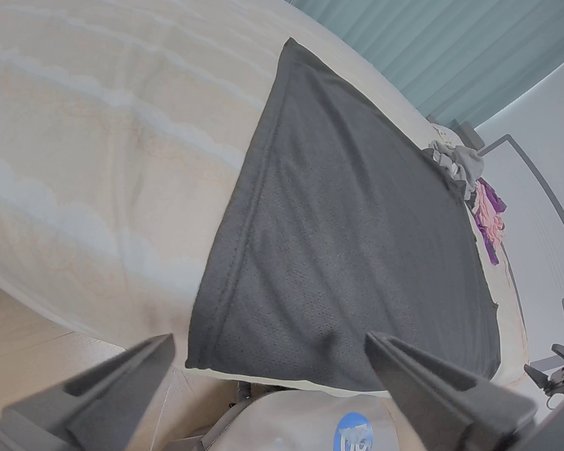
Question: Determine the additional camera distance of the spot at pixel (x=249, y=426) over the spot at pixel (x=158, y=156). (in centimetres)
Answer: 11.3 cm.

Question: distance from the spot at pixel (x=300, y=271) to the spot at pixel (x=252, y=367), in centimetres?
Answer: 5.7 cm.

Question: Please compare the spot at pixel (x=300, y=271) and the spot at pixel (x=252, y=367) and say which is nearer to the camera.
Answer: The spot at pixel (x=252, y=367).

Question: closer to camera: the spot at pixel (x=228, y=419) or the spot at pixel (x=137, y=314)?
Answer: The spot at pixel (x=137, y=314).

Question: how far apart the spot at pixel (x=137, y=314) and the spot at pixel (x=228, y=419)
(in centimetres)
Answer: 28.2 cm.

Question: Depth reading at the spot at pixel (x=447, y=73), in centimetres?
Answer: 121.3 cm.

